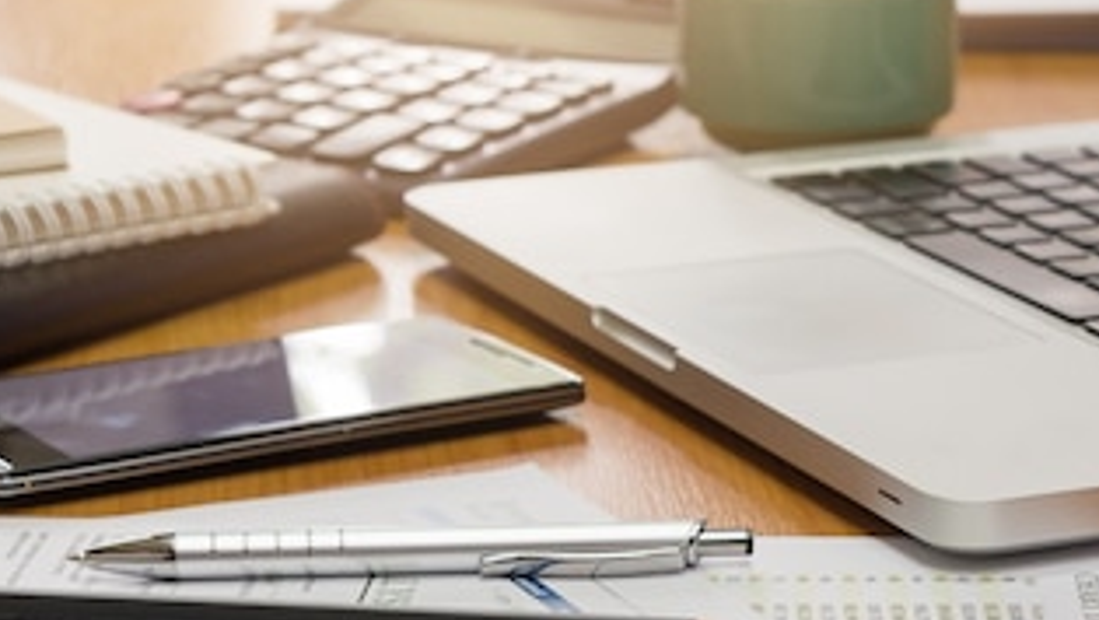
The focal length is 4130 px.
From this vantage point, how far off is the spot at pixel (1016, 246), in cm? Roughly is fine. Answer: About 94 centimetres.
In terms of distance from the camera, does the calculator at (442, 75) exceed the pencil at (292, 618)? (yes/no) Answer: Yes
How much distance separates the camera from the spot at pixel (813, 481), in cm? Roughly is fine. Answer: Estimated at 85 centimetres.
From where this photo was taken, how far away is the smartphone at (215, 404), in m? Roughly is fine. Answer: 0.88 metres from the camera.
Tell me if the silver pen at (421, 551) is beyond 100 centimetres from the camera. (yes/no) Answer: No
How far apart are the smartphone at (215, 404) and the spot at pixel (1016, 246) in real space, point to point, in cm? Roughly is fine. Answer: It comes to 19 centimetres.
